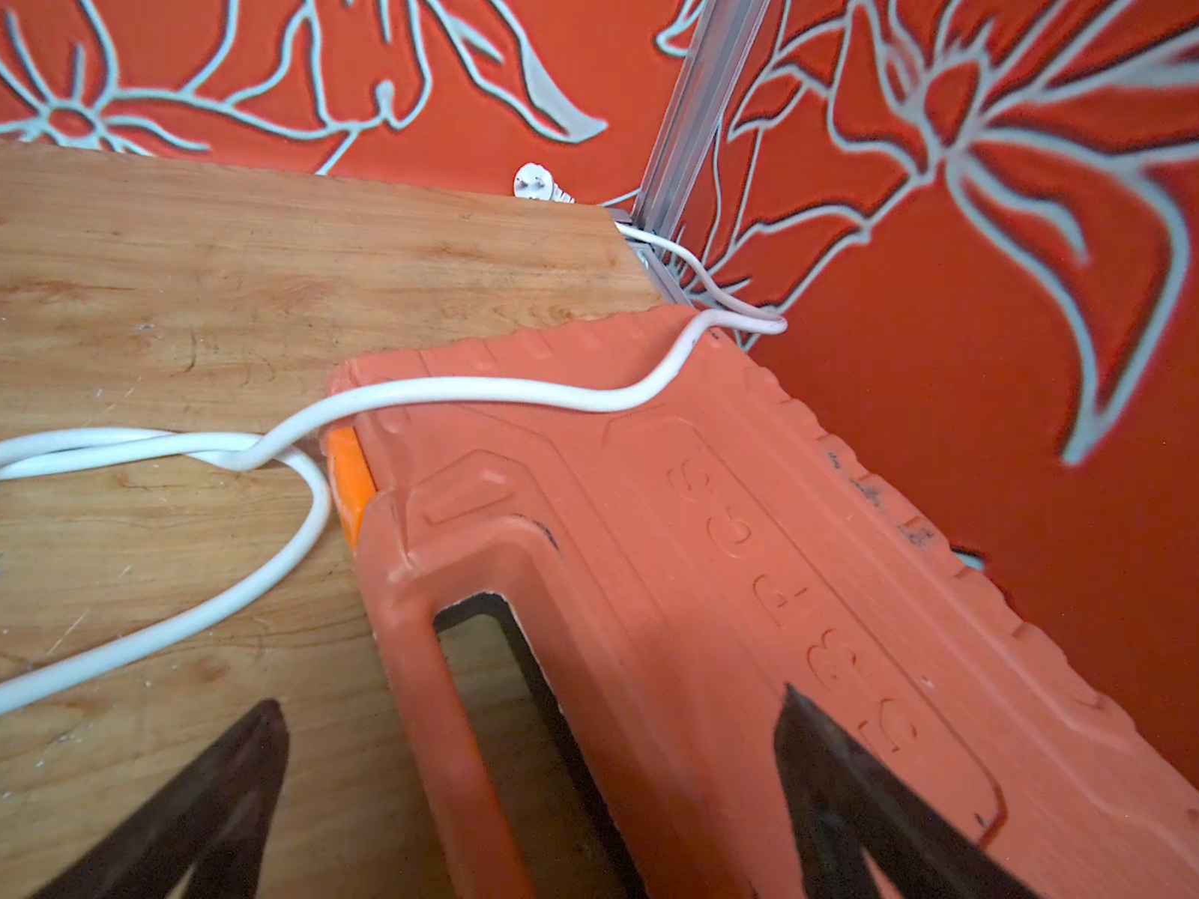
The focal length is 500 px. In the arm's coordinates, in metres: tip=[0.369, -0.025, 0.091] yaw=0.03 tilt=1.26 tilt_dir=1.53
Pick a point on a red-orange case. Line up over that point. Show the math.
Red-orange case: pixel (724, 545)
Going straight down, the gripper lands at: (502, 780)
Gap right in the picture ≈ 0.068 m
Gap up in the picture ≈ 0.062 m
Picture right, in the arm's axes = (cos(yaw), sin(yaw)) = (cos(0.03), sin(0.03)) = (1.000, 0.030)
Picture up, in the arm's axes = (-sin(yaw), cos(yaw)) = (-0.030, 1.000)
Move = gap right × picture right + gap up × picture up = 0.068 × (1.000, 0.030) + 0.062 × (-0.030, 1.000) = (0.066, 0.064) m
New position = tip + move = (0.369, -0.025) + (0.066, 0.064) = (0.435, 0.039) m
Distance to move = √(0.066² + 0.064²) = 0.092 m
Lined up already (within 0.02 m)? 0.092 ≥ 0.02, so no
